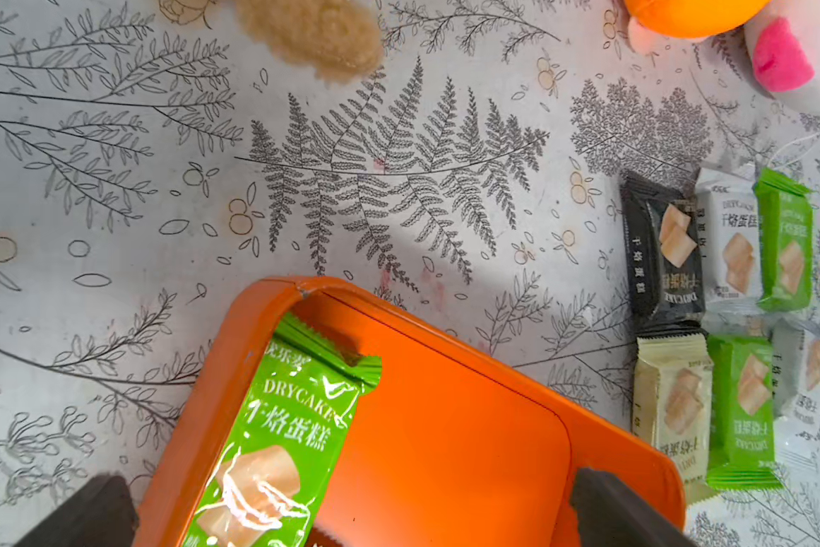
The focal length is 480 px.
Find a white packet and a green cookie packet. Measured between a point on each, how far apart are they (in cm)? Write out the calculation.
White packet: pixel (727, 201), depth ≈ 28.3 cm
Green cookie packet: pixel (284, 442), depth ≈ 15.4 cm
Gap in the image plane ≈ 25.9 cm
Depth gap = 28.3 − 15.4 = 12.9 cm
Straight-line distance = √(gap in the image plane² + depth gap²) = √(25.9² + 12.9²) = 28.9 cm
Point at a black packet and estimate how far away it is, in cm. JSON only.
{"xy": [661, 213], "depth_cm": 26.2}
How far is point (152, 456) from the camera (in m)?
0.168
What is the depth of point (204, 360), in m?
0.178
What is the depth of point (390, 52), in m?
0.219
